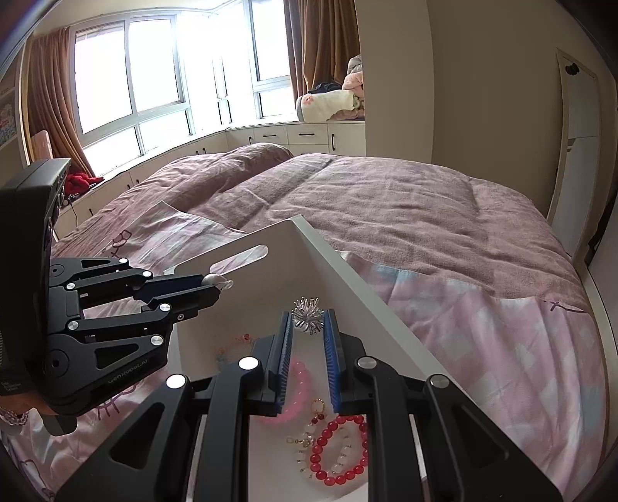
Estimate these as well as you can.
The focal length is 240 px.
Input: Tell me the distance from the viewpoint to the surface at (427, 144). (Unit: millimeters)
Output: It's roughly 1041 millimeters from the lens.
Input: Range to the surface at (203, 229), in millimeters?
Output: It's 456 millimeters away.
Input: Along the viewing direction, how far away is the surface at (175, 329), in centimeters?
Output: That's 18.2 centimeters.
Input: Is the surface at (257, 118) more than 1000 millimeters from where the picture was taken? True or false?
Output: true
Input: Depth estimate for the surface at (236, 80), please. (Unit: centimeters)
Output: 219.3 centimeters.
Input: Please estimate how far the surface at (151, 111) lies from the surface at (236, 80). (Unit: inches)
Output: approx 43.7 inches
